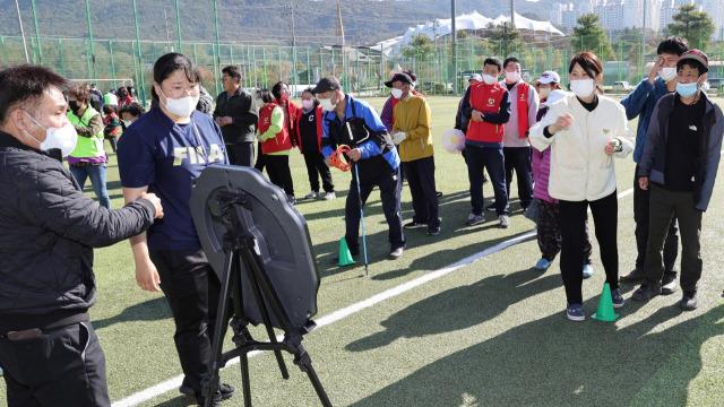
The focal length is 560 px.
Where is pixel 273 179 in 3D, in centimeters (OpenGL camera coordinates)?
(-157, 43, -991)

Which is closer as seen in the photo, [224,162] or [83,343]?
[83,343]

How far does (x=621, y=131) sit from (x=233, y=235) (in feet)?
10.9

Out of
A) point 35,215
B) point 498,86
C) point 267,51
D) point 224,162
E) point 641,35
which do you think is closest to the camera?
point 35,215

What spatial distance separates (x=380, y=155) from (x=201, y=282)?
3213mm

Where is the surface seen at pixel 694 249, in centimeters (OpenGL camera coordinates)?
(276, -38, -465)

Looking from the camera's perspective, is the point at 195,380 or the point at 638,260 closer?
the point at 195,380

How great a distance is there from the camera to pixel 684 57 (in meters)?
4.33

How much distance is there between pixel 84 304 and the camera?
2.45 meters

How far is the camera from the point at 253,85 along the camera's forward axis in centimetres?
4969

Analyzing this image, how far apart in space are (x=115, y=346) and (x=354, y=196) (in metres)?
2.91

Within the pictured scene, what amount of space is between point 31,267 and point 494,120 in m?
5.97

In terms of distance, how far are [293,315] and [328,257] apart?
4266mm

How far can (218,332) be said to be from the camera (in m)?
2.53

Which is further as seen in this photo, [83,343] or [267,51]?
[267,51]

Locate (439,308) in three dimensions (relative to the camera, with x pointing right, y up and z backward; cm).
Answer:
(70, -94, -502)

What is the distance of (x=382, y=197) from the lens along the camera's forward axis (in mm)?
6465

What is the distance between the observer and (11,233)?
2256 mm

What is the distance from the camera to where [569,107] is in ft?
14.3

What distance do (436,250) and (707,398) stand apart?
3599mm

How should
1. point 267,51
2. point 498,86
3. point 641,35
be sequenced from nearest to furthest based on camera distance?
point 498,86, point 641,35, point 267,51

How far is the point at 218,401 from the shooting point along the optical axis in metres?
3.67

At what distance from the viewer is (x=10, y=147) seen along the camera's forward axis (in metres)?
2.28
